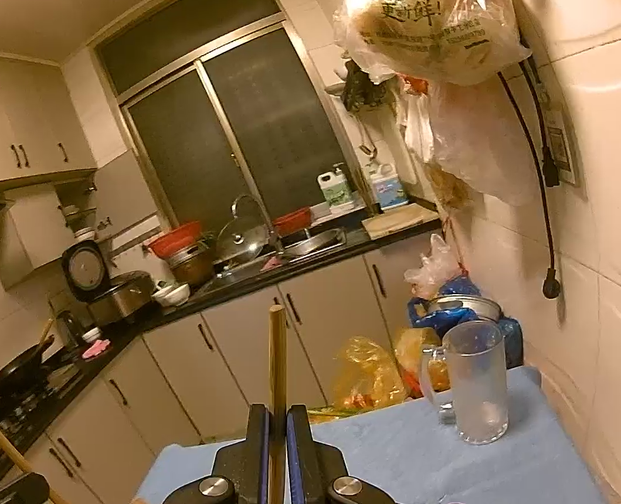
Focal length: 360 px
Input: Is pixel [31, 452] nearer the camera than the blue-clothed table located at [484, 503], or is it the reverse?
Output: The closer one is the blue-clothed table located at [484, 503].
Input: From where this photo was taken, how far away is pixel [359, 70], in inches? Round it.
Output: About 46 in from the camera.
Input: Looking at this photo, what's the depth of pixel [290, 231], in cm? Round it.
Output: It's about 194 cm away.
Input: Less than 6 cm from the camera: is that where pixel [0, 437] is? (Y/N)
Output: N
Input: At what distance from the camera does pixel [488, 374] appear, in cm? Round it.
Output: Its depth is about 38 cm.
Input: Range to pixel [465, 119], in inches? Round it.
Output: That's 21 in.
